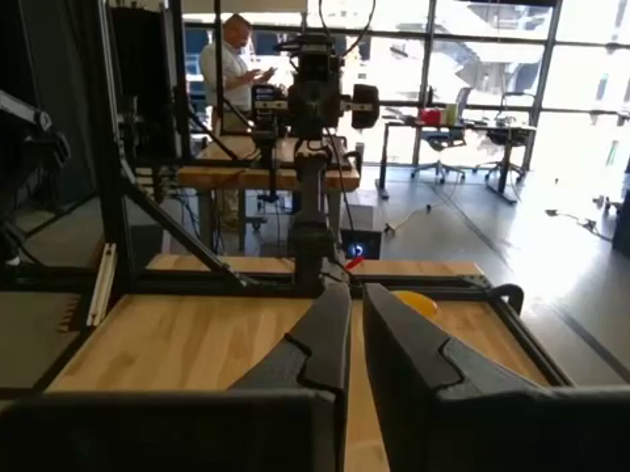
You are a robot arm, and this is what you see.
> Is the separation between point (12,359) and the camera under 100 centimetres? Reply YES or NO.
NO
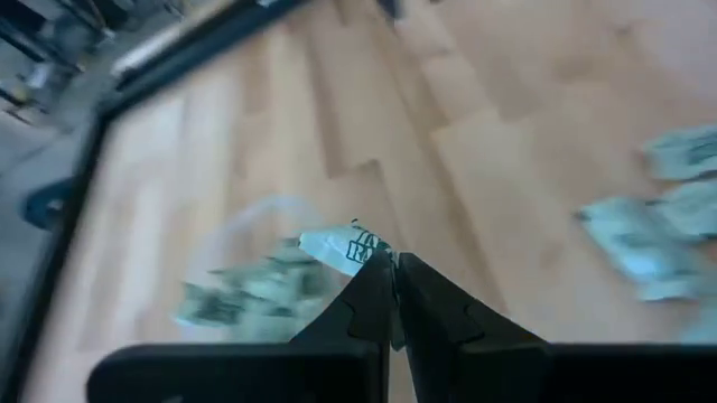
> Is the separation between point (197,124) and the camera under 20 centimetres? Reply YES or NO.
NO
